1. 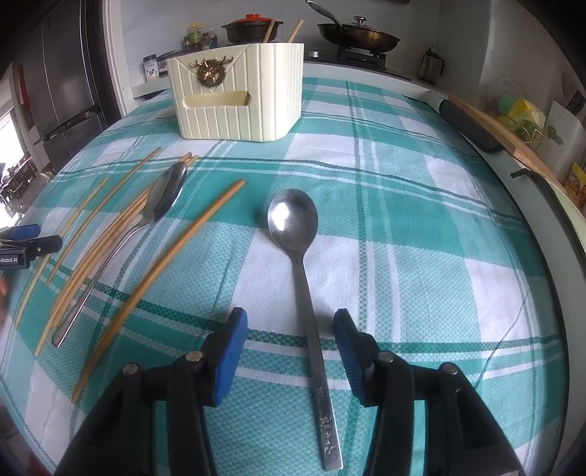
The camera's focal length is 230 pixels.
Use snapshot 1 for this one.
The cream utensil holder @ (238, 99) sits 0.208 m from the camera.
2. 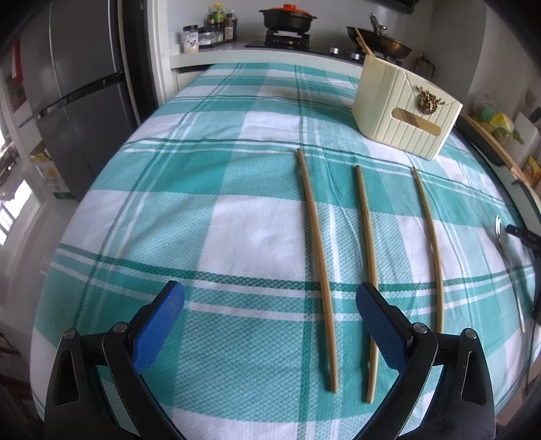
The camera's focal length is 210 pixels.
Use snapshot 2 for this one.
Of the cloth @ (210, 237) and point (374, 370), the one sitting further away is the cloth @ (210, 237).
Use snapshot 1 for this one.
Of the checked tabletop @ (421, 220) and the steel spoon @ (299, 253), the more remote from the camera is the checked tabletop.
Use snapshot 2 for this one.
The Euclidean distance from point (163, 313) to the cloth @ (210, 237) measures 0.084 m.
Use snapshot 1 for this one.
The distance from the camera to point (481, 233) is 0.171 m.
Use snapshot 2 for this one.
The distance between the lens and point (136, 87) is 0.509 m.
